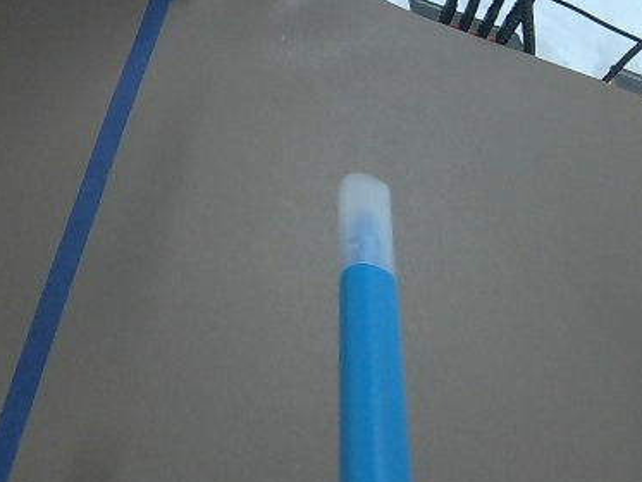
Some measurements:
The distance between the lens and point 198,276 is 0.36 metres.
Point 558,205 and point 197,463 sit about 0.24 metres from each other.
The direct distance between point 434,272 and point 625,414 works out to 0.12 metres.
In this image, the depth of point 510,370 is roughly 0.38 metres.
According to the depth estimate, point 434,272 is 0.40 metres from the camera.
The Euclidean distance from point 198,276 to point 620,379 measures 0.22 metres.
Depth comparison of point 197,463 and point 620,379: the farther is point 620,379.
